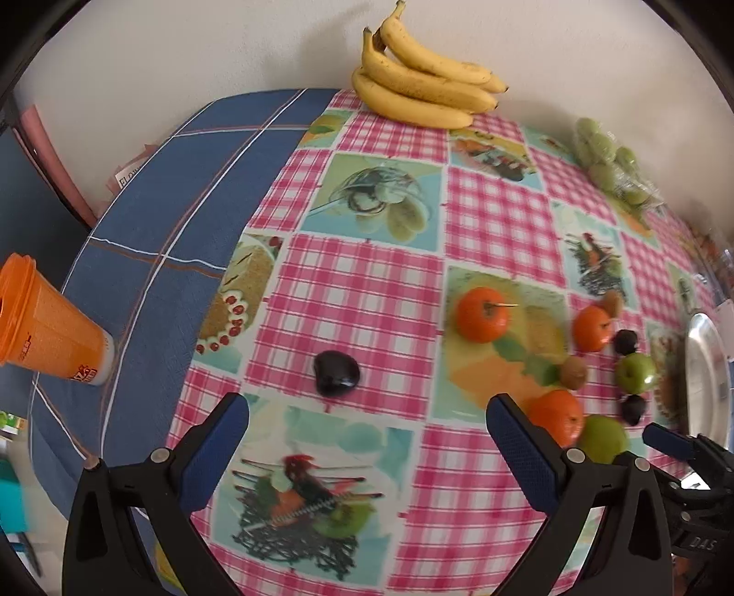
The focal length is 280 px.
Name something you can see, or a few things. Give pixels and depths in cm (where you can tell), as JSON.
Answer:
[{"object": "orange cup", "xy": [46, 330]}, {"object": "dark plum", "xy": [336, 372], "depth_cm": 15.9}]

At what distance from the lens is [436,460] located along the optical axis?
157mm

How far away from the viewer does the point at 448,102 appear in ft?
0.882

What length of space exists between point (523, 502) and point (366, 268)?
8.25 inches

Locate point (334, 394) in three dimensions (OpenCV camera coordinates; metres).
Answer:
(-0.019, 0.048, 0.164)

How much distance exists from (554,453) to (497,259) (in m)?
0.187

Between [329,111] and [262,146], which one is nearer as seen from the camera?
[262,146]

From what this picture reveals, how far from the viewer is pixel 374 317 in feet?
0.645

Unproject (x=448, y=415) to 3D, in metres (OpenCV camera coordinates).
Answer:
(0.054, 0.065, 0.169)

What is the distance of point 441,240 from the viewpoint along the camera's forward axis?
0.734 ft

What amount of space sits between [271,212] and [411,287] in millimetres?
143

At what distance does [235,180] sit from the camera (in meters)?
0.260

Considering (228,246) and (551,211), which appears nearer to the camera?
(228,246)

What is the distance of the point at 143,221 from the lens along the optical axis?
0.793ft

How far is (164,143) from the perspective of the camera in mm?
320

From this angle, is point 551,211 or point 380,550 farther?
point 551,211

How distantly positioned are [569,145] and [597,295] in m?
0.325

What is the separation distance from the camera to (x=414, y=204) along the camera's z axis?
241mm
